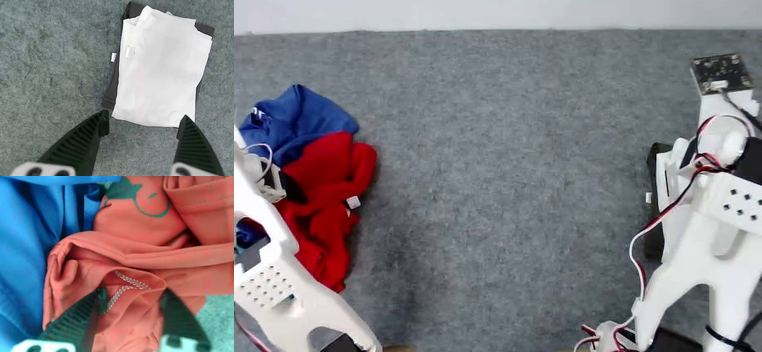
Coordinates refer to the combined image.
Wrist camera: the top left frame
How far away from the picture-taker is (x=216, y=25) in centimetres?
29.2

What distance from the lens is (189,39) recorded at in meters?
0.243

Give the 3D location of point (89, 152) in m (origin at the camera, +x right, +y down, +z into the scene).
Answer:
(-0.017, 0.035, 0.089)

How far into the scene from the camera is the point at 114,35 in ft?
0.874

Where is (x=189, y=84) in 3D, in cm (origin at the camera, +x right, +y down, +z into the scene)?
(10.6, -0.6, 25.4)

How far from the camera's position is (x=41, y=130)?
10.50 inches

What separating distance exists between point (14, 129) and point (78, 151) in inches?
8.90

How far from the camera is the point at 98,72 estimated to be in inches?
10.62

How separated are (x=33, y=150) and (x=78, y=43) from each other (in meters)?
0.187

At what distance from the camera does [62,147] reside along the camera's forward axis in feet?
0.288

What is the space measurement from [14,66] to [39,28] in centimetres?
7.0

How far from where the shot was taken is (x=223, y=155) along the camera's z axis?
328 millimetres

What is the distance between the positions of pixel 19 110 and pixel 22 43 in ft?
0.337

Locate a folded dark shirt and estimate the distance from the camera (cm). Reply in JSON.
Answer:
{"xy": [116, 84], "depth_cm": 25.5}

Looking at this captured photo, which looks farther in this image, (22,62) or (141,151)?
(141,151)

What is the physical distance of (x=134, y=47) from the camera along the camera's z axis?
0.224 meters

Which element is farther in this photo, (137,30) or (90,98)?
(90,98)

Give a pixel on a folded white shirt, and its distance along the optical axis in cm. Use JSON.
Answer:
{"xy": [162, 77], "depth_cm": 23.9}

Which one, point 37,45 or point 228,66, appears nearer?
point 37,45
